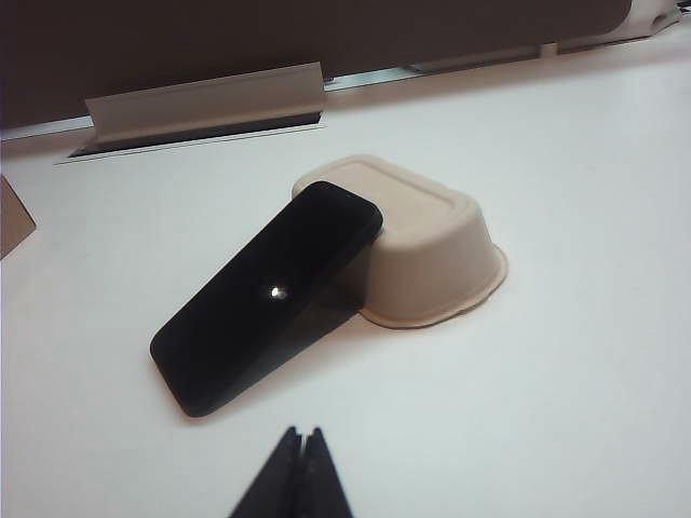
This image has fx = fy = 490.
camera depth of the point at 315,94	711 mm
the point at 56,362 z distance from camera	337 mm
more distant: the point at 218,475 or the point at 262,385	the point at 262,385
the point at 651,148 compared to the point at 46,164, nearer	the point at 651,148
sensor-to-point at 557,177 distance	422 mm
